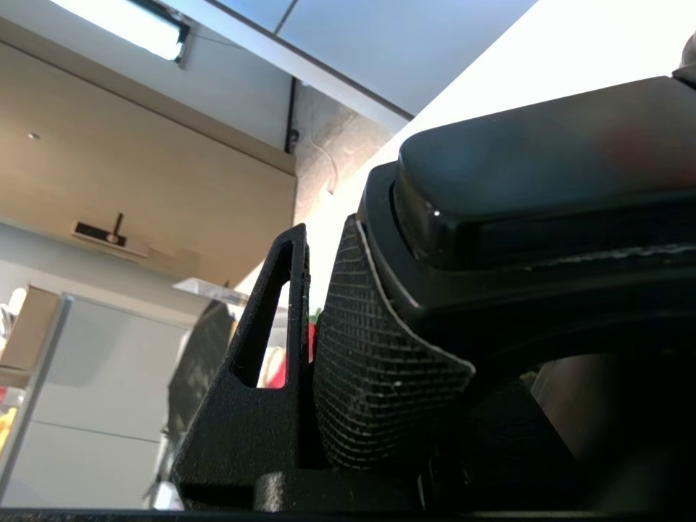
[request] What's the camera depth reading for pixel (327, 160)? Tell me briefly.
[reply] It's roughly 9.5 ft from the lens.
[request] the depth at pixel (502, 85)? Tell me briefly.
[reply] That's 1.5 ft.
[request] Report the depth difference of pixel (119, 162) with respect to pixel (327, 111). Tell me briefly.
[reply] Just about -2.2 ft.
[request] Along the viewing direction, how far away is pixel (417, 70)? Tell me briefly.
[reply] That's 6.1 ft.
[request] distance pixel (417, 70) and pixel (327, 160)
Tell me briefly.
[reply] About 3.7 ft apart.
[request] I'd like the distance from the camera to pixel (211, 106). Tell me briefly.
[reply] I'd estimate 10.6 ft.
